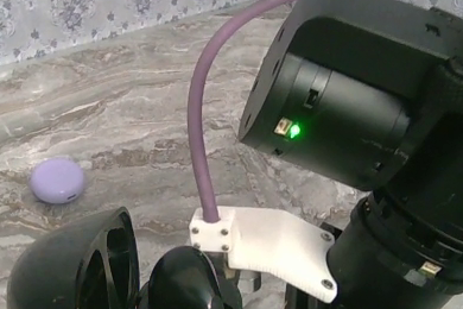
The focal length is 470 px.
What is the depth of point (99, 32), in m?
0.665
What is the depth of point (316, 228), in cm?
25.7
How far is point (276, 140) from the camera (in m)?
0.181
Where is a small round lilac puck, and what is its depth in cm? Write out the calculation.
Location: (57, 180)
Edges: (30, 180), (84, 180)
Span in the image = 84 - 30 = 54 px
Actual span: about 4.9 cm
Depth = focal length * actual span / span in the image = 470 * 4.9 / 54 = 42.6 cm
